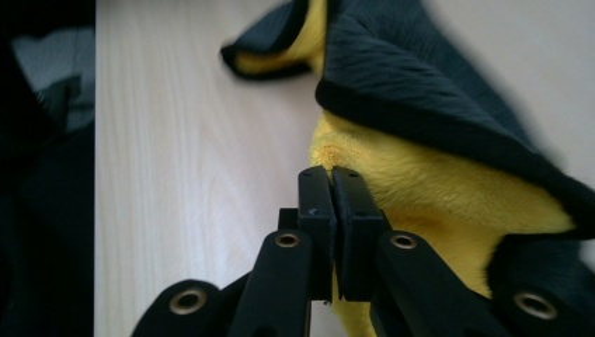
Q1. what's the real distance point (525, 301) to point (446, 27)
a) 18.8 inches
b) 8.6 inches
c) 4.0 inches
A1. b) 8.6 inches

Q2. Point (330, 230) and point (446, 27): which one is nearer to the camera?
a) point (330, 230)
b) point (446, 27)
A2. a) point (330, 230)

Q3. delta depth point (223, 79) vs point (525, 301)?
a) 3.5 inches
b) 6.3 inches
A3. b) 6.3 inches

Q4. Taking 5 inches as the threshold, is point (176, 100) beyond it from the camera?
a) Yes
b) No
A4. a) Yes

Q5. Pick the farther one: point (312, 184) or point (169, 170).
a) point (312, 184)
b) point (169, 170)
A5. b) point (169, 170)

